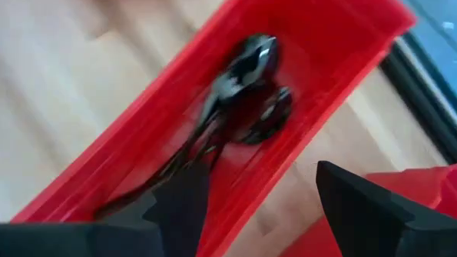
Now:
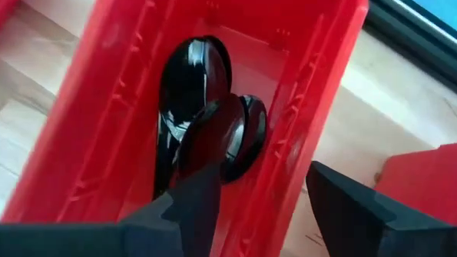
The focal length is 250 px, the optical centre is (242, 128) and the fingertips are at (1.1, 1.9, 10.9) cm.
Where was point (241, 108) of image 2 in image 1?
[276, 94]
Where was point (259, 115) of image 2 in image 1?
[286, 104]
